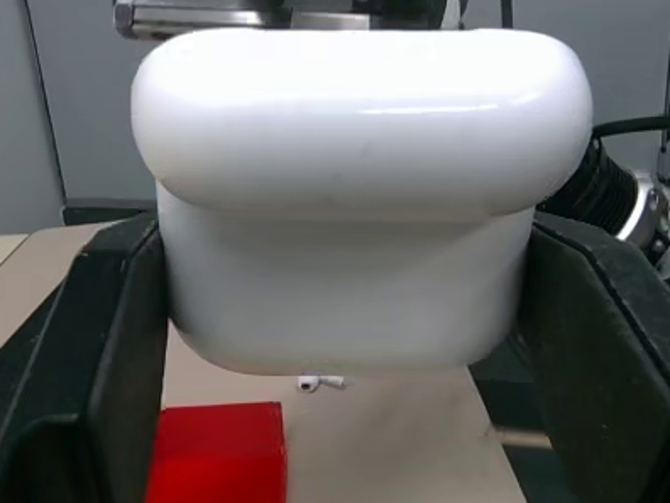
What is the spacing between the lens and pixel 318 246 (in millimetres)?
85

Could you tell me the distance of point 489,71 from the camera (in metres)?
0.071

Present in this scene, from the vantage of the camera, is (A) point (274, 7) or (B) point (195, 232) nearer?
(B) point (195, 232)

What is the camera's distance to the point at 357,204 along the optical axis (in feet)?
0.241

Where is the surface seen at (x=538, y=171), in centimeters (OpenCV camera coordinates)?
(2.2, -0.9, 7.3)

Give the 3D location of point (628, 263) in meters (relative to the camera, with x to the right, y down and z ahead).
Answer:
(0.033, 0.001, 0.078)

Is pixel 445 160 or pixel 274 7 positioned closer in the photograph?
pixel 445 160

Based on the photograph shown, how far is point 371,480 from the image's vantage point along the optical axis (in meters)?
0.332

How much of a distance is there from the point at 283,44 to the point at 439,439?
314mm

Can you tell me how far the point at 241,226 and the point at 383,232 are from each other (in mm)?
18

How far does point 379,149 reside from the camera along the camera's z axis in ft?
0.228

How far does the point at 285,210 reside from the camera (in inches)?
2.93

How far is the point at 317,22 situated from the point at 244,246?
68 mm

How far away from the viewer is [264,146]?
69 millimetres

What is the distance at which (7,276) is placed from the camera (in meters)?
0.574

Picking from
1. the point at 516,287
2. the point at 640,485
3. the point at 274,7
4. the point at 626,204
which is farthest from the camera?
the point at 626,204

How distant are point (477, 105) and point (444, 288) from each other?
0.087 ft

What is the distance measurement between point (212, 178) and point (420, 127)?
2.3 centimetres

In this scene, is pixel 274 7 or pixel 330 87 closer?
pixel 330 87

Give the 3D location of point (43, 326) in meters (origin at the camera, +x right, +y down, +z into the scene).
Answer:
(-0.030, 0.008, 0.067)

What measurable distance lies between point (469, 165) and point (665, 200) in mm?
270

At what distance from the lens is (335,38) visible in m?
0.073

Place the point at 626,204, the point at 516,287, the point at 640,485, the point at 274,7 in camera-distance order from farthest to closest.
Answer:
1. the point at 626,204
2. the point at 274,7
3. the point at 516,287
4. the point at 640,485
